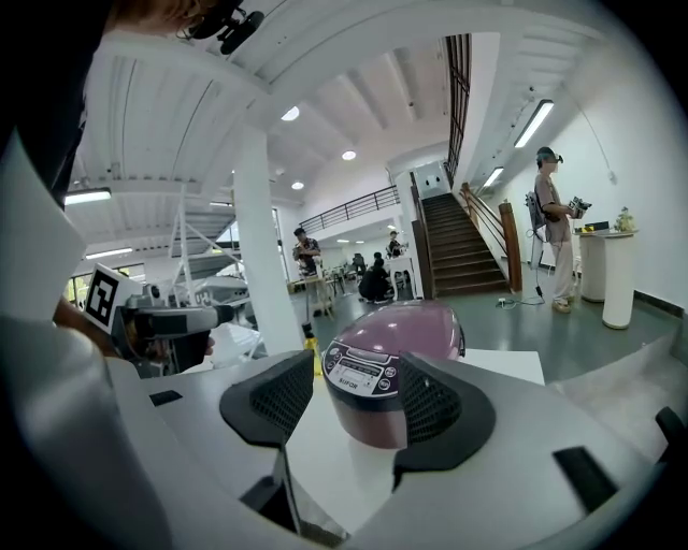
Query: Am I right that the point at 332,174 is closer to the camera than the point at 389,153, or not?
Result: nope
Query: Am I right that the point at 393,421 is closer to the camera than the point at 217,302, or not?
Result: yep
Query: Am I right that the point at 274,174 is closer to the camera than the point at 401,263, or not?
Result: nope
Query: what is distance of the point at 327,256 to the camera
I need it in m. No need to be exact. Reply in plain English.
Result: Its depth is about 8.1 m.
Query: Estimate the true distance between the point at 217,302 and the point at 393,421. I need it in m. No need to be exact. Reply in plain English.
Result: Somewhere around 1.4 m.
